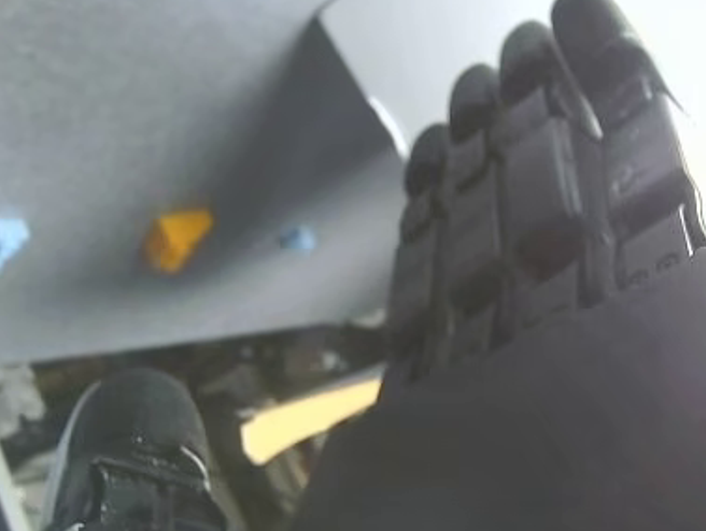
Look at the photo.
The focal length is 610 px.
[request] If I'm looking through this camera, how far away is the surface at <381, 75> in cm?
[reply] Approximately 26.0 centimetres.
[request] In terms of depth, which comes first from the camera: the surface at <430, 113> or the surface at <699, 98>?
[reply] The surface at <699, 98> is in front.
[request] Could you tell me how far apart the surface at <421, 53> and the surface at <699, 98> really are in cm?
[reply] About 11.0 centimetres apart.
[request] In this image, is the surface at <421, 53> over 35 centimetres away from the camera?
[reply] nope
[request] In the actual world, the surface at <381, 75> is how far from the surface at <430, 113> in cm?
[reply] Looks like 3.0 centimetres.
